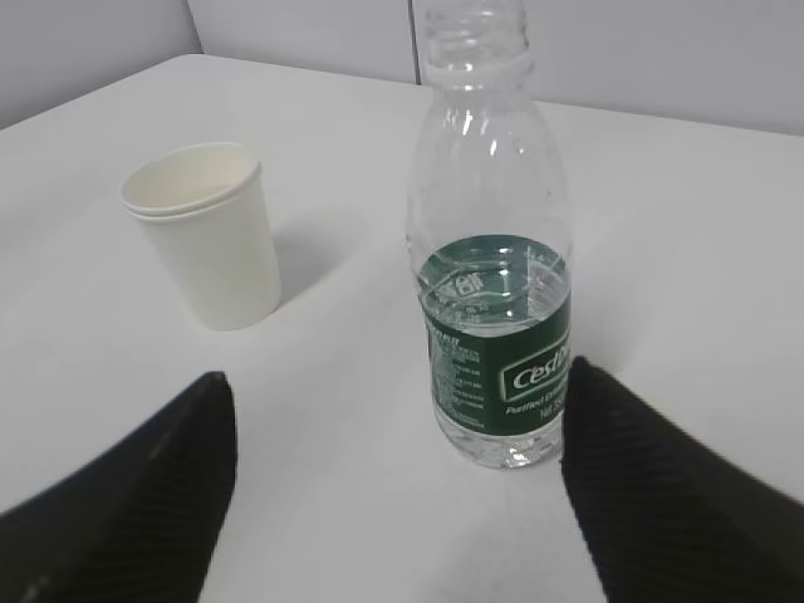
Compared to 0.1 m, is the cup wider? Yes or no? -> no
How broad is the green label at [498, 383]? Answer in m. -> 0.051
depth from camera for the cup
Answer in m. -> 0.298
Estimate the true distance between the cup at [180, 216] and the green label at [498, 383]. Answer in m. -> 0.175
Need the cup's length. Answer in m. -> 0.105
